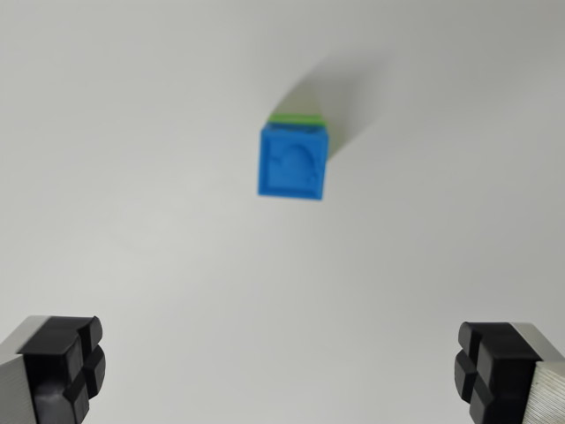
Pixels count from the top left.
Q1. From this vantage point, how far off is the spot at pixel column 48, row 90?
[a] 26.3 inches [b] 17.5 inches
A1. [b]

Q2. Measure how far the spot at pixel column 274, row 23 and the spot at pixel column 123, row 312 are from each other.
[a] 6.4 inches [b] 13.9 inches
A2. [b]

Q3. From the camera's point of view, is the spot at pixel column 274, row 23 or the spot at pixel column 123, row 312 farther away?
[a] the spot at pixel column 123, row 312 [b] the spot at pixel column 274, row 23
A3. [a]

Q4. Estimate how far the spot at pixel column 5, row 250 lies from the spot at pixel column 348, row 331 in the physical scene.
[a] 7.8 inches [b] 15.5 inches [c] 3.9 inches
A4. [b]

